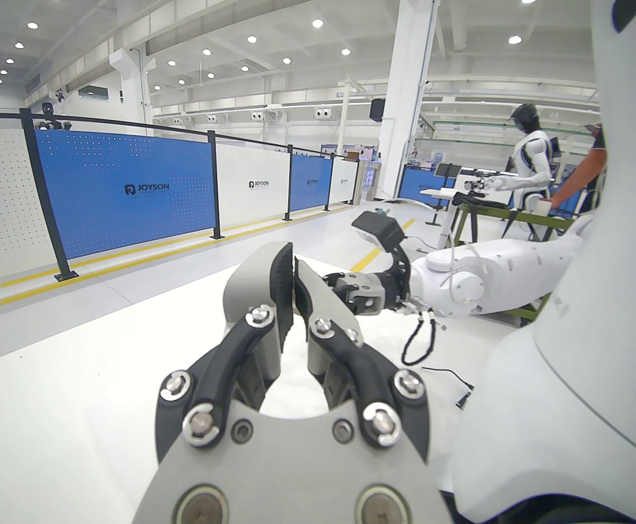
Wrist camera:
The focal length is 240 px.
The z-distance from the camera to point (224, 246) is 255.4 cm.
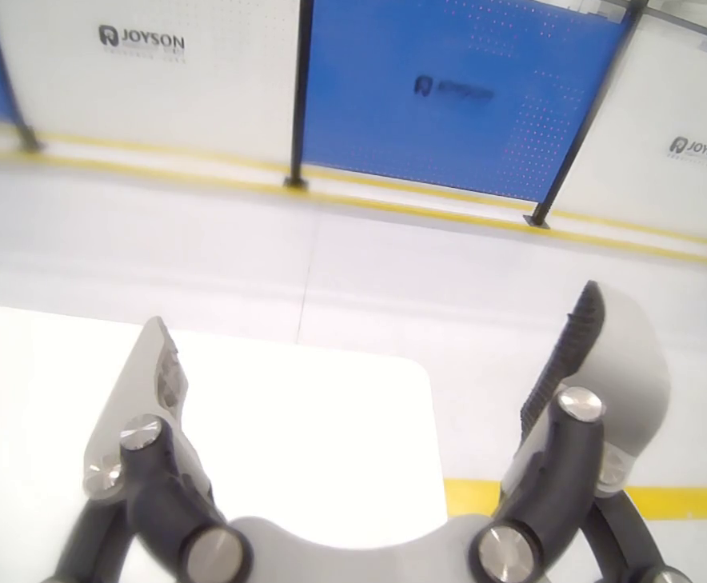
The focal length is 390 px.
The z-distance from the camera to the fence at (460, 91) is 183.5 cm.
